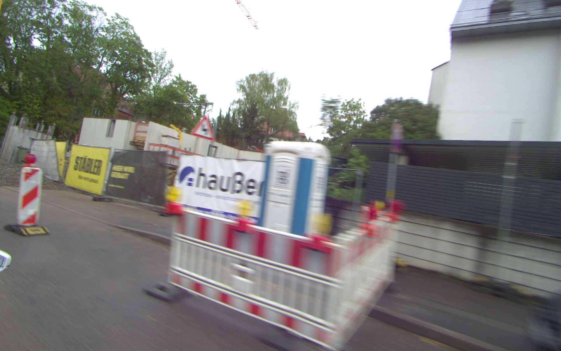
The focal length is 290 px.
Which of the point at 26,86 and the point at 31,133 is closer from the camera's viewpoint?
the point at 31,133

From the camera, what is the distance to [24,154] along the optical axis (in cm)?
1734

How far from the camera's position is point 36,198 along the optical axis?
9349 millimetres

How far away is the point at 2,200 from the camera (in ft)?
27.3

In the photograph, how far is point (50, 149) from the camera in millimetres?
12815

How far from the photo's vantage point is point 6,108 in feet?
79.1

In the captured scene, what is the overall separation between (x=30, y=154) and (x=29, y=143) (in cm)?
215

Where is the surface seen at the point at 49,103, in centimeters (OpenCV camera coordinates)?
(-2180, -724, 2711)

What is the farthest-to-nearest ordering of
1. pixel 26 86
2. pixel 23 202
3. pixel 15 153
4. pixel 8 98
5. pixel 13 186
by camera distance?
pixel 8 98 → pixel 26 86 → pixel 15 153 → pixel 13 186 → pixel 23 202

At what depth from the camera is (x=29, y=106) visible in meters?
25.8

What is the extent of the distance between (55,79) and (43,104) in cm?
341

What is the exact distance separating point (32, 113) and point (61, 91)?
6.54m

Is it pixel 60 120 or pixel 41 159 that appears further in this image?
pixel 60 120

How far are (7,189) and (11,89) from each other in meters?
32.7

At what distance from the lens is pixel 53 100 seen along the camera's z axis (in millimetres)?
27525

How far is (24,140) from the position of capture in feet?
59.4

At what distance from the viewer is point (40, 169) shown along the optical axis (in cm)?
1383

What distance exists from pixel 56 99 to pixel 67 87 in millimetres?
2033

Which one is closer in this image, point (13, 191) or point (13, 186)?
point (13, 191)

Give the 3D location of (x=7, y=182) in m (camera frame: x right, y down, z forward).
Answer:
(-10.46, -0.03, 11.00)

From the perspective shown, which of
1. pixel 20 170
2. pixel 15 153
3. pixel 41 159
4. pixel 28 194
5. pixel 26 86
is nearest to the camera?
pixel 28 194

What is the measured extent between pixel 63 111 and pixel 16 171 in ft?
62.6

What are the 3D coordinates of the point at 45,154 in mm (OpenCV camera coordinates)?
(-10990, -1298, 13387)
